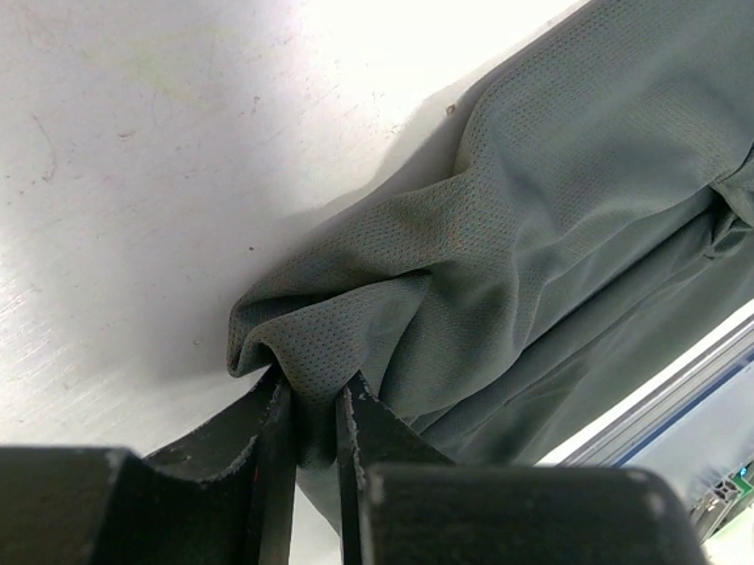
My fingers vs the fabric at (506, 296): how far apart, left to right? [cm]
right by 5.6 cm
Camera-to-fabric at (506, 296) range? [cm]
about 15.4 cm
